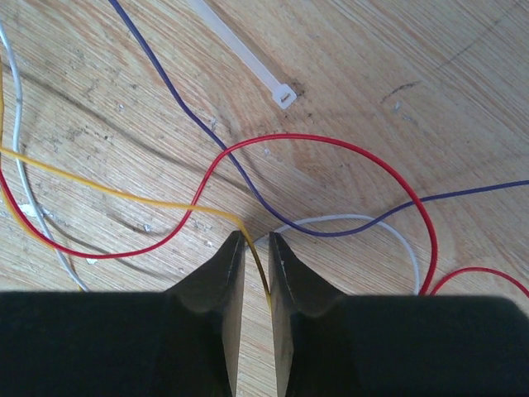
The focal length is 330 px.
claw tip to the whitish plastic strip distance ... 6.4 cm
